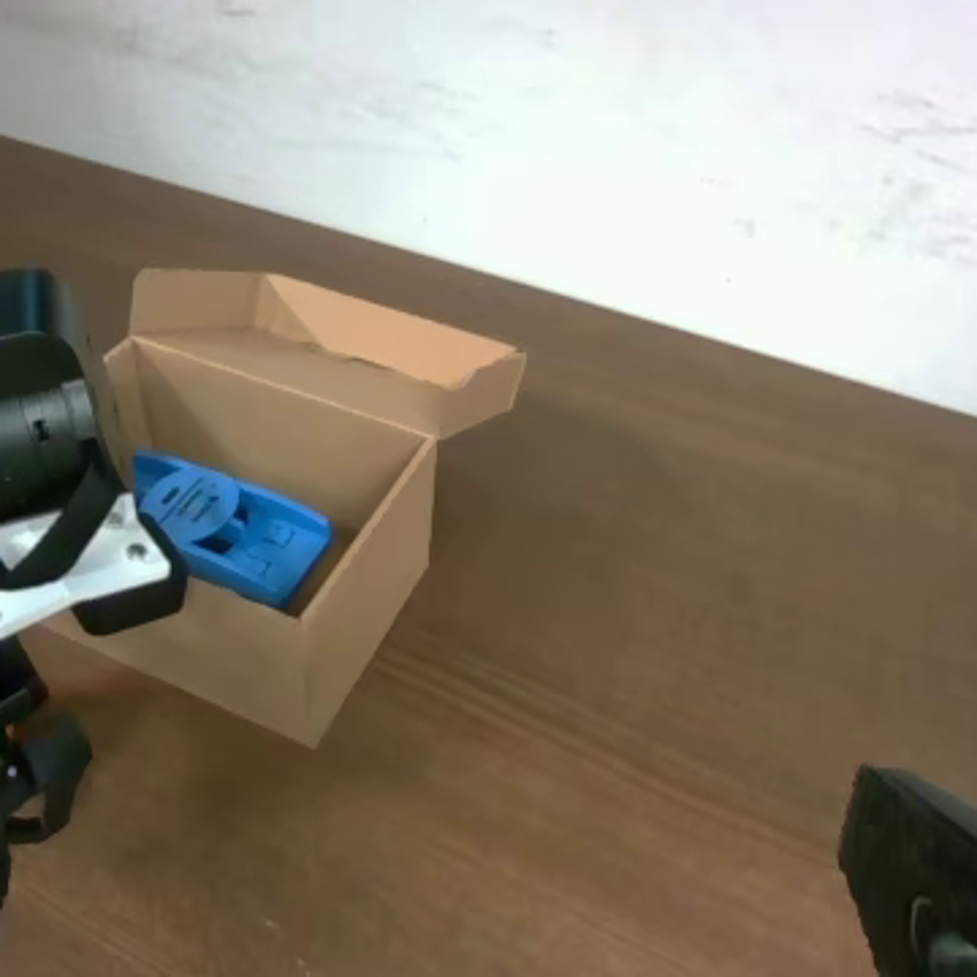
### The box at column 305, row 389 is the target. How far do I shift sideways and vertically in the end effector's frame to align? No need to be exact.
left by 7 centimeters; down by 8 centimeters

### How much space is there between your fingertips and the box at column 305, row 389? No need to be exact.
~40 centimeters

